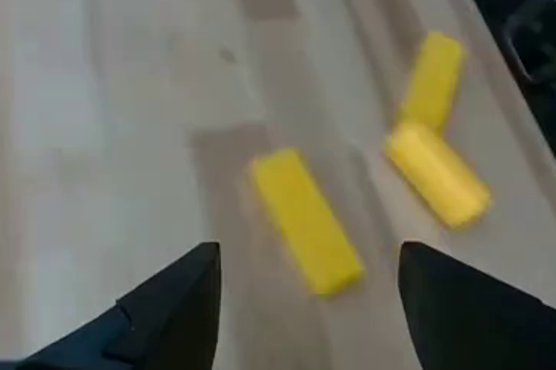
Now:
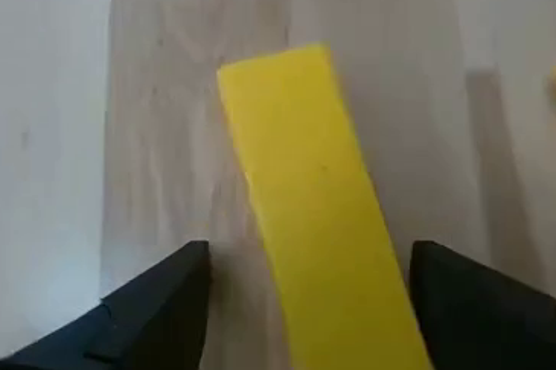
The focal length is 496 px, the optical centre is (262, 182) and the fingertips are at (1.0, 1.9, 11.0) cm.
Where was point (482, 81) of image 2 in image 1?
[355, 157]
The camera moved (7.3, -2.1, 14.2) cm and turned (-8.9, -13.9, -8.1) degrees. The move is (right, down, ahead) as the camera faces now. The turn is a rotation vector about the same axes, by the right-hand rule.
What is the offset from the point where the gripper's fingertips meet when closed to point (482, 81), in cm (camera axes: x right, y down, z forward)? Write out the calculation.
In image 1: (355, 157)
Lens distortion: small, but the point shifts too little to triangulate reliably
Estimated depth ≈ 12.3 cm
Right of the camera = (x − centre x) × depth / focal length = (482 − 262) × 12.3 / 496 = 5.5 cm
Down from the camera = (y − centre y) × depth / focal length = (81 − 182) × 12.3 / 496 = -2.5 cm
From the fingertips = (right, down, depth) − fingertips = (5.5, -2.5, 12.3) − (1.0, 1.9, 11.0) = (4.5, -4.4, 1.3) cm
Would the fingertips close on that exact spot? no
